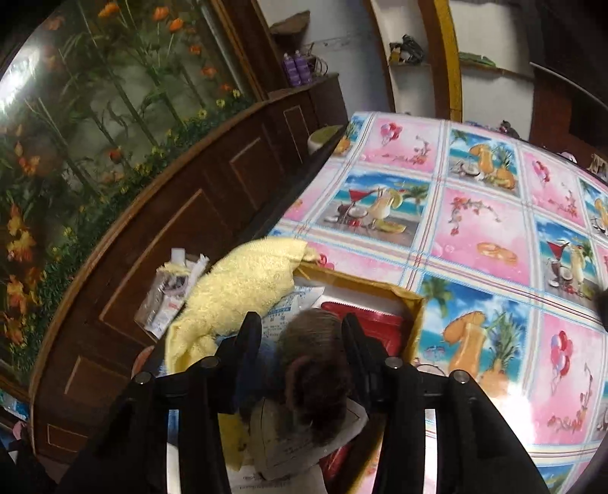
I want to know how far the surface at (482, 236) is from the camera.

204 mm

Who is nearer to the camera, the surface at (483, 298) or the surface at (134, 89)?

the surface at (483, 298)

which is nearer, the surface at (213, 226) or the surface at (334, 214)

the surface at (334, 214)

